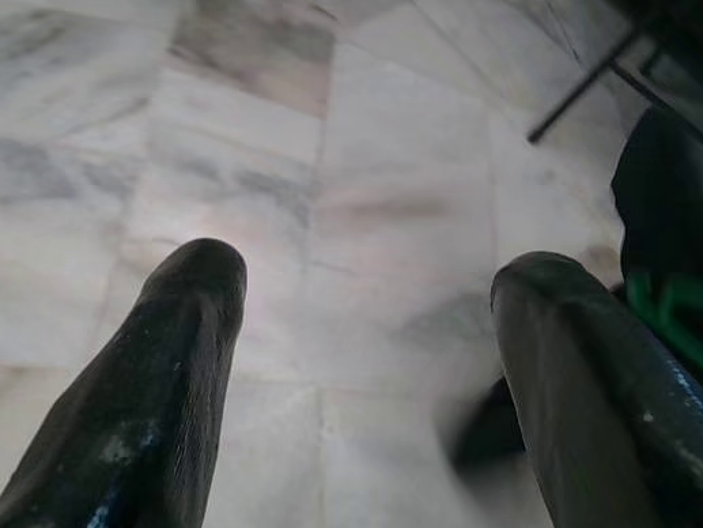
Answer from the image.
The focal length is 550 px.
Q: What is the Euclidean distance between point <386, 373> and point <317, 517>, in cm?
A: 20.9 cm or so.
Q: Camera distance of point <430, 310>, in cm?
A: The depth is 83.2 cm.
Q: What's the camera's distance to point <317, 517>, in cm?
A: That's 66.4 cm.
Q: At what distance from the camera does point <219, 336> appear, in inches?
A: Point <219, 336> sits about 3.2 in away.
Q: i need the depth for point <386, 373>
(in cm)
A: Point <386, 373> sits about 77.2 cm away.
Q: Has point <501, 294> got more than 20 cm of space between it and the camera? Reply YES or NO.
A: NO
